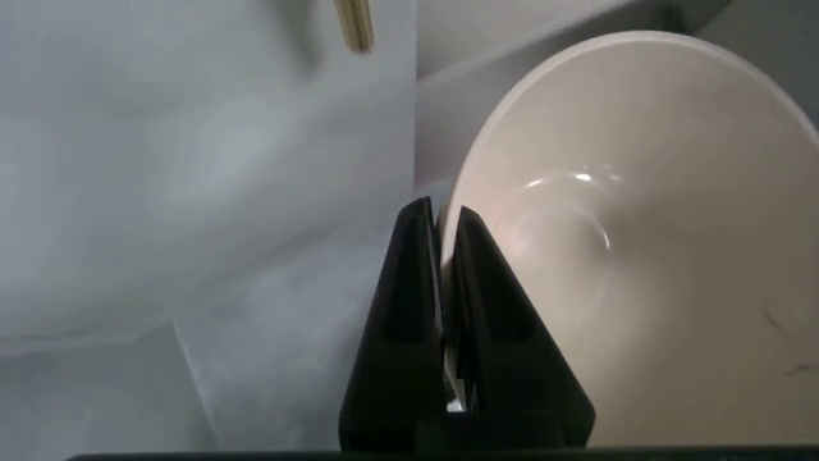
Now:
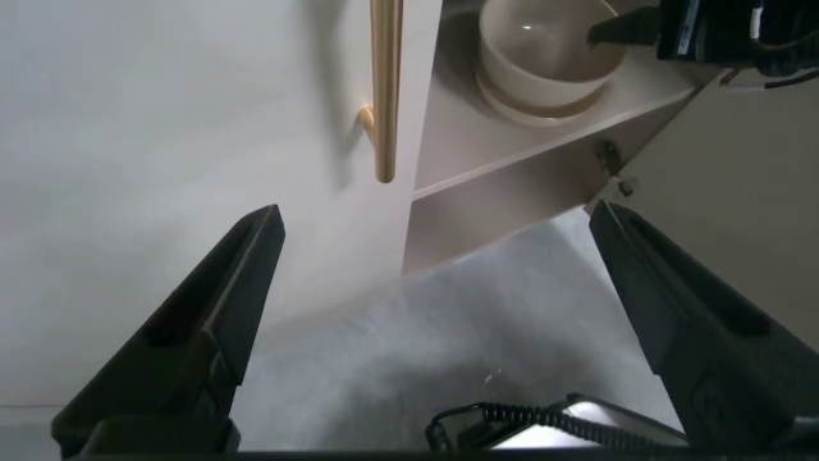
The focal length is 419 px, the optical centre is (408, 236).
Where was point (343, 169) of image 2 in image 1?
[303, 41]
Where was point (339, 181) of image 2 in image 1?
[306, 60]
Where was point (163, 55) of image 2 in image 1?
out of view
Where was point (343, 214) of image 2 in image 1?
[322, 111]
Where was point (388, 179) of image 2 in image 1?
[365, 46]
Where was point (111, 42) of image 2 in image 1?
out of view
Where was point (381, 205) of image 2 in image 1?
[374, 97]
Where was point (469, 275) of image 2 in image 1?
hidden
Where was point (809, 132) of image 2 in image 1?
out of view
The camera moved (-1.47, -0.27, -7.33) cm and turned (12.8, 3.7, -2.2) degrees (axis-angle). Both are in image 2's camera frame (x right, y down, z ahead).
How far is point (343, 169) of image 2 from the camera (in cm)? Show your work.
Same point in image 1: (303, 41)
Lens distortion: small
With the camera's turn undone = (303, 41) rotated by (-12.8, -3.7, 2.2) degrees = (288, 139)
Disparity in x = 288 - 343 = -55 px
Pixels from centre = 288 - 408 = -120 px
Depth = (focal length · move right - pixels from centre · move ahead) / disparity = (419 · (-1.47) - (-120) · (-7.33)) / (-55) = (-615.93 - 879.6) / (-55) = -1495.53 / (-55) = 27.2 cm
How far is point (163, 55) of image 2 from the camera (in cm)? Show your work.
Same point in image 1: out of view, so can't triangulate
Depth by eye ≈ 14.4 cm
